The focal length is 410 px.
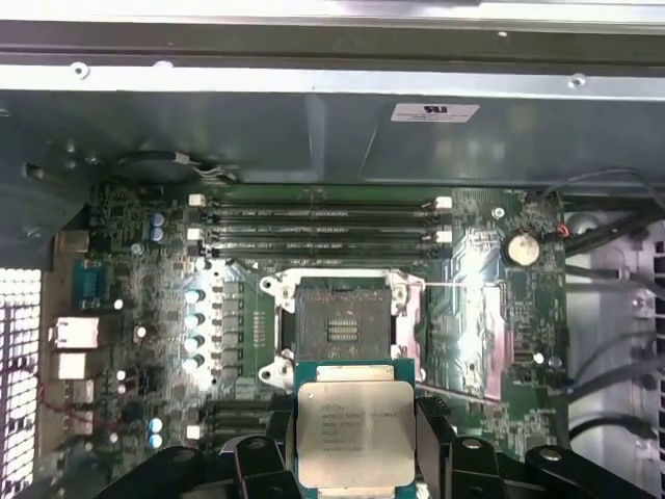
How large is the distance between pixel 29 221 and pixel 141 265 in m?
0.079

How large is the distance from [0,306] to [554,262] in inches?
12.19

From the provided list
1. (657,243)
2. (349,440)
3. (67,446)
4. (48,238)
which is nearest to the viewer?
(349,440)

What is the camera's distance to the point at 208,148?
19.4 centimetres

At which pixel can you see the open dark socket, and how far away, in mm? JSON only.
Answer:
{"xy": [341, 329], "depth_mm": 255}

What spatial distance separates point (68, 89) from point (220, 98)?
4.1 centimetres

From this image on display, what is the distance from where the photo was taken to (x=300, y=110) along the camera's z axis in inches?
5.42

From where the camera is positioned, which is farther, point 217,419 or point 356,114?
point 217,419

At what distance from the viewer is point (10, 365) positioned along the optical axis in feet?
0.650

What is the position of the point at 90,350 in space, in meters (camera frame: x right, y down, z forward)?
(-0.137, 0.055, 0.231)

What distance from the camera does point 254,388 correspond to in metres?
0.255

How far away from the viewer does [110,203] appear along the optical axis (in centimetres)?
26.0

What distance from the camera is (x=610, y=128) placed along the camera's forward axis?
0.514 feet

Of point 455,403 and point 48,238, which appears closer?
point 48,238

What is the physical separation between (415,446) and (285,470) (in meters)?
0.067

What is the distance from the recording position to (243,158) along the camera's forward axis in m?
0.206

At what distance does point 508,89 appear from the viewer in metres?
0.115

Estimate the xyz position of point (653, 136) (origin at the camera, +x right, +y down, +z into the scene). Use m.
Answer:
(0.131, -0.048, 0.166)
